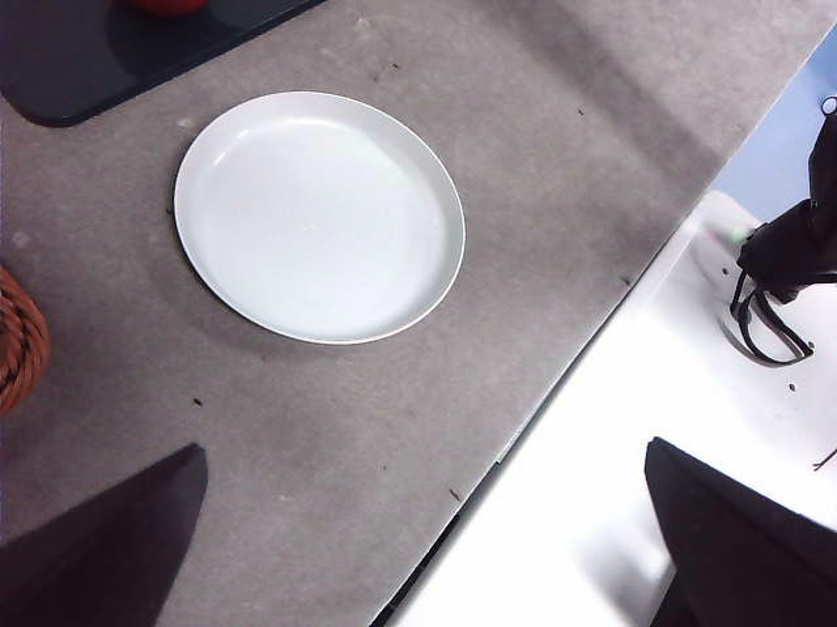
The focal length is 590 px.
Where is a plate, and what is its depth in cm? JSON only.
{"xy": [321, 216], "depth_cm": 40.1}
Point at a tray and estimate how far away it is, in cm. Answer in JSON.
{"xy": [79, 67], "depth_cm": 38.6}
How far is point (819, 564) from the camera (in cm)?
7.5
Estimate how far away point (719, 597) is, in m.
0.096
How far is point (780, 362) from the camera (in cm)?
48.2
